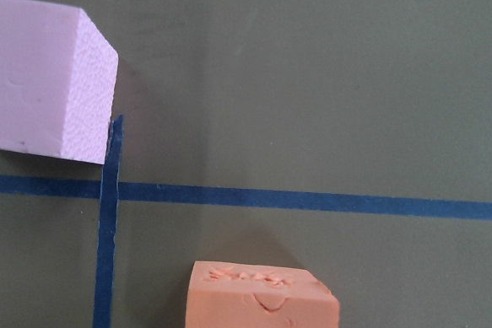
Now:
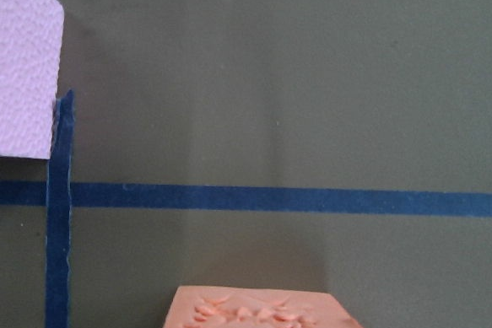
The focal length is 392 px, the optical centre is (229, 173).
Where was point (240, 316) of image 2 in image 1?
[241, 277]
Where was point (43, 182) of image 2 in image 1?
[98, 181]
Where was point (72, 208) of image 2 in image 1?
[119, 201]
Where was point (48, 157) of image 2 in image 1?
[103, 162]
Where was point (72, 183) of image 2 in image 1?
[119, 182]
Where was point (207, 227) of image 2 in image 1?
[217, 218]
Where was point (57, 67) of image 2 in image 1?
[112, 98]
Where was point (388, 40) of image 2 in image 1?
[353, 84]
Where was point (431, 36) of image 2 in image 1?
[385, 83]
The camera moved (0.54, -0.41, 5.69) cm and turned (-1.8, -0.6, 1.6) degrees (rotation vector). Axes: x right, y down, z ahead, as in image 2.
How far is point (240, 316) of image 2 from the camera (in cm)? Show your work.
In image 1: (241, 277)
Lens distortion: small
Corrected for the turn = (241, 277) rotated by (1.8, 0.6, -1.6) degrees = (248, 264)
Shift in y = 264 - 316 = -52 px
Pixels from centre = 264 - 173 = 91 px
Depth = (focal length * move down - pixels from centre * move ahead) / shift = (392 * (-0.41) - 91 * 5.69) / (-52) = (-160.72 - 517.79) / (-52) = -678.51 / (-52) = 13.0 cm
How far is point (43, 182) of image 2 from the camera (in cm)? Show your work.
In image 1: (98, 181)
Lens distortion: small
Corrected for the turn = (98, 181) rotated by (1.8, 0.6, -1.6) degrees = (103, 172)
Shift in x = 103 - 43 = 60 px
Pixels from centre = 103 - 229 = -126 px
Depth = (focal length * move right - pixels from centre * move ahead) / shift = (392 * 0.54 - (-126) * 5.69) / 60 = (211.68 - (-716.94)) / 60 = 928.62 / 60 = 15.5 cm
